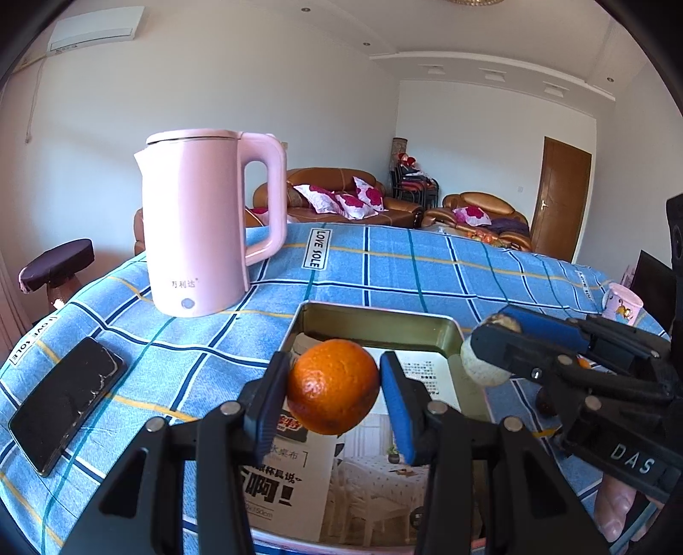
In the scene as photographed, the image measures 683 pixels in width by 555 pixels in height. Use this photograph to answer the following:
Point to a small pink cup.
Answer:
[621,303]

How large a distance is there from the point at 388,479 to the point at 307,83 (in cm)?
334.0

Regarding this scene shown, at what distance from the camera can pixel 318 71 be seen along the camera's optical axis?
7.536 feet

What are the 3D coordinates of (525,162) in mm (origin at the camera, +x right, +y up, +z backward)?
(2974, 2011, -2879)

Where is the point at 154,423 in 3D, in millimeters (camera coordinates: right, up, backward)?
(-59, -43, -62)

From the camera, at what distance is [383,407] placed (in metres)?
0.19

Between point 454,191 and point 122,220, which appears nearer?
point 122,220

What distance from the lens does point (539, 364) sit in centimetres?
7.9

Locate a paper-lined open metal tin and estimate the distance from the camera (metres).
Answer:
[376, 311], 0.241 metres

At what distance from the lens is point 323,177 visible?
8.892 ft

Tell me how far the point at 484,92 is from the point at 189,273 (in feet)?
15.92

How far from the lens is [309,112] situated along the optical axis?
8.199 feet

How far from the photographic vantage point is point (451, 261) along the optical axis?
1.354 feet

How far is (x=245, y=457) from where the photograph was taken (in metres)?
0.06

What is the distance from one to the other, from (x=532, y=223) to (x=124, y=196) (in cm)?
503.9

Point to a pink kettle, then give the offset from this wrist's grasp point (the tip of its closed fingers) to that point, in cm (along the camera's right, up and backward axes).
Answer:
(197,230), offset (-15.0, 10.2, -12.2)

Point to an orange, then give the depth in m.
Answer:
(333,386), 0.098 m

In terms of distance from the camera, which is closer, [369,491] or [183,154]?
[369,491]

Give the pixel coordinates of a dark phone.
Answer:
(64,401)

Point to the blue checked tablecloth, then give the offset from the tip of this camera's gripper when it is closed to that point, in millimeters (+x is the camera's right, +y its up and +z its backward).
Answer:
(427,273), offset (145, 64, -259)

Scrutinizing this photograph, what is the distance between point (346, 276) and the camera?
14.79 inches

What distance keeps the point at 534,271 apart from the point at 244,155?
54.2cm

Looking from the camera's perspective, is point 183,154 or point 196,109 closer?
point 183,154
